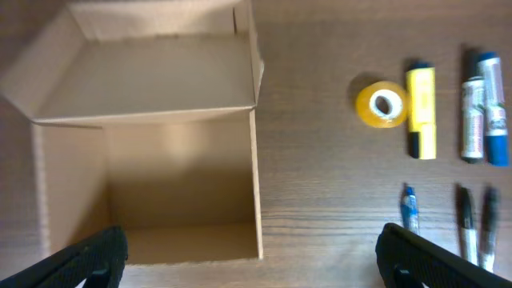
Determine whether the tape roll is narrower than 0.09 meters. (Y/N)
=> Y
How far from the camera would you say the tape roll is (meters)? Number only.
=> 0.302
How long is the yellow highlighter physically (meters)? Number only.
=> 0.116
